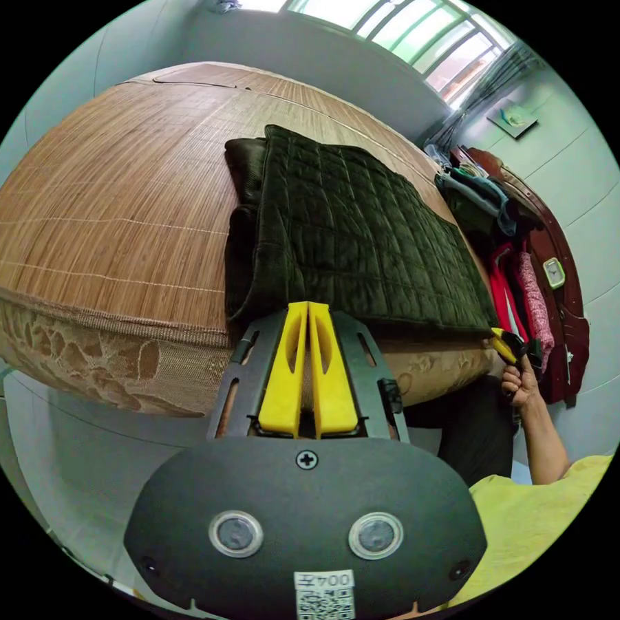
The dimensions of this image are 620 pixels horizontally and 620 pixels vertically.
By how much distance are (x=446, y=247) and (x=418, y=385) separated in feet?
1.486

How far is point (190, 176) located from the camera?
283 millimetres

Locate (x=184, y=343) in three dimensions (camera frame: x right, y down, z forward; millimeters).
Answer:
(-151, 41, 205)

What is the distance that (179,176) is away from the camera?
27.3 cm

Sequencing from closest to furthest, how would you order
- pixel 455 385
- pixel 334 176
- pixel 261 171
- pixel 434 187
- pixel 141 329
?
pixel 141 329 < pixel 261 171 < pixel 334 176 < pixel 455 385 < pixel 434 187

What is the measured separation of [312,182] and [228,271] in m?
0.241

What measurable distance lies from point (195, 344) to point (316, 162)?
1.426ft

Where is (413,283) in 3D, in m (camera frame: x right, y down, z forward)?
(0.201, -0.052, 0.346)

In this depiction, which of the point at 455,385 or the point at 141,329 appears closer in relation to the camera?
the point at 141,329

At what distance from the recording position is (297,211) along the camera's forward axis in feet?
0.911

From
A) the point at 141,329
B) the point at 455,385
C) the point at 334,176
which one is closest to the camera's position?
the point at 141,329

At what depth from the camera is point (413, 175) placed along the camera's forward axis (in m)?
0.888

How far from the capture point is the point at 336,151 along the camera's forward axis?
433 millimetres

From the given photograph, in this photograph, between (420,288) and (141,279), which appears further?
(420,288)

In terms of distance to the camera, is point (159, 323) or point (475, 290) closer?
point (159, 323)

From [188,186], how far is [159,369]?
31.8cm

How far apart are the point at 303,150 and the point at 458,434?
102.2cm

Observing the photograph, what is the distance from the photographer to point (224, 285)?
0.809ft

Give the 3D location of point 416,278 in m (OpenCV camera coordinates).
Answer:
(0.216, -0.064, 0.358)

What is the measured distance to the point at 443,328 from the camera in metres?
0.355

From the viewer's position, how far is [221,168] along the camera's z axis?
319 millimetres

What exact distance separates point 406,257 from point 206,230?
1.235 ft

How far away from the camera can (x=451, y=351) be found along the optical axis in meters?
0.432
